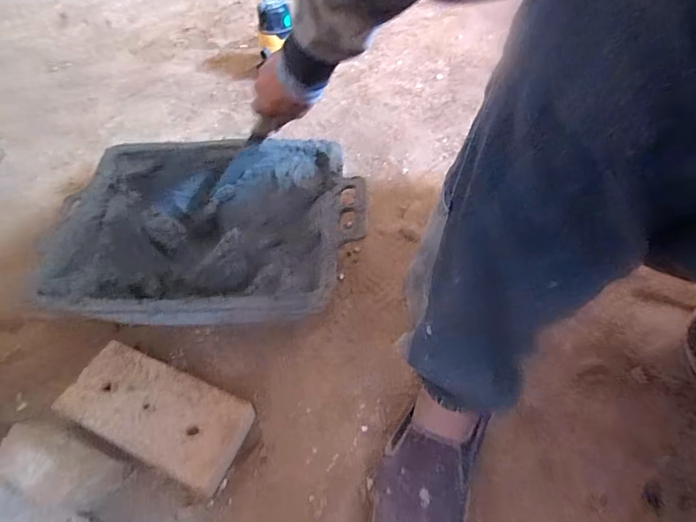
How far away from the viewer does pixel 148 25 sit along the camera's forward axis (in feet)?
4.729

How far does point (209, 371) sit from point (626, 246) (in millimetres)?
527

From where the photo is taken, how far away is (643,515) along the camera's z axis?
0.481 meters

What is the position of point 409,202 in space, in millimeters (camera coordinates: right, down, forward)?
(114, -113, 793)

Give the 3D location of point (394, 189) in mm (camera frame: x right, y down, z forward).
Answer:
(89, -141, 814)

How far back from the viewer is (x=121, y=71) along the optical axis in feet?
3.981

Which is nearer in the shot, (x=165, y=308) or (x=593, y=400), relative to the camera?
(x=165, y=308)

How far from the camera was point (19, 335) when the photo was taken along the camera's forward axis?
618 mm

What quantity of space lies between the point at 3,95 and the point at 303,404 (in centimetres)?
133.0

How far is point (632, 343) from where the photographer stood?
0.609 meters

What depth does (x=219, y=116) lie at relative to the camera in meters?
1.028

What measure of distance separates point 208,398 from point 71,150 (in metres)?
0.801

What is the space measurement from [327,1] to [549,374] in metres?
0.536

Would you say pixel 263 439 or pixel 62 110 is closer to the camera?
pixel 263 439

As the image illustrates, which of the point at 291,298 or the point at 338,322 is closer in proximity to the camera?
the point at 291,298

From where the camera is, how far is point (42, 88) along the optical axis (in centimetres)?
117.3

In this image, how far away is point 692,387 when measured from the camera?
0.570 m

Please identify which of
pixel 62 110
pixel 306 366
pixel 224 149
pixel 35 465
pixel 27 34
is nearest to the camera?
pixel 35 465

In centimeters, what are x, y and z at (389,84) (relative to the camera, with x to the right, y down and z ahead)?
(10.7, -46.3, 109.0)

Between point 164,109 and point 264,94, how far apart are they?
2.065 ft

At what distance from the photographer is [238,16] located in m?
1.443

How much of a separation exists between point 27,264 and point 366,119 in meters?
0.765

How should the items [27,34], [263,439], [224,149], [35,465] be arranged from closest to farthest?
1. [35,465]
2. [263,439]
3. [224,149]
4. [27,34]
